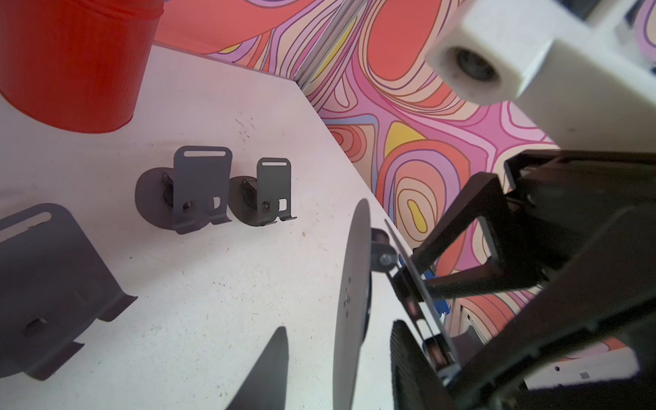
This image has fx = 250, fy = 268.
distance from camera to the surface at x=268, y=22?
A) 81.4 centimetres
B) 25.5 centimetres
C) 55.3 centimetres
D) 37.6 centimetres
C
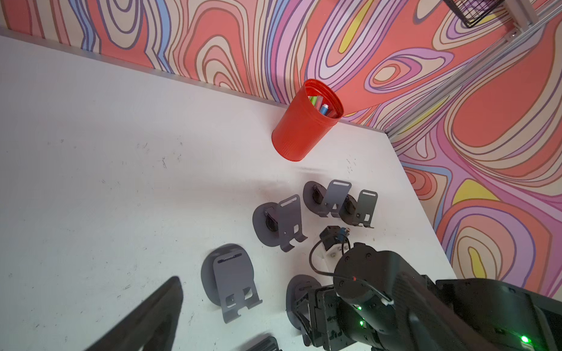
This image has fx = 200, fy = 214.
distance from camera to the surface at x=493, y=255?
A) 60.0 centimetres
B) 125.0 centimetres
A
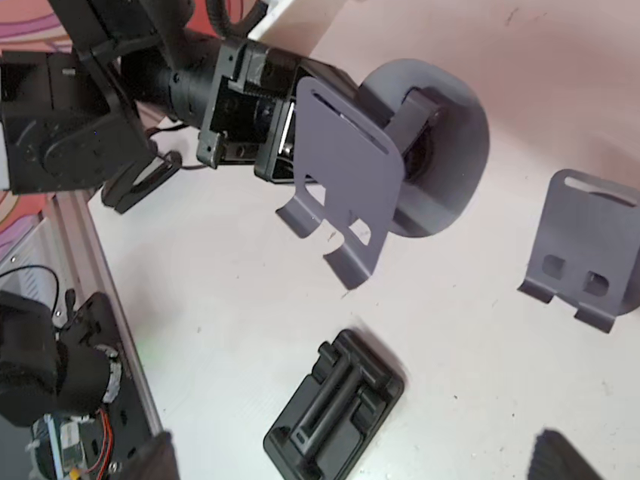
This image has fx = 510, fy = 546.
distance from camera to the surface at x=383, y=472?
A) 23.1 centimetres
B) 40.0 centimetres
B
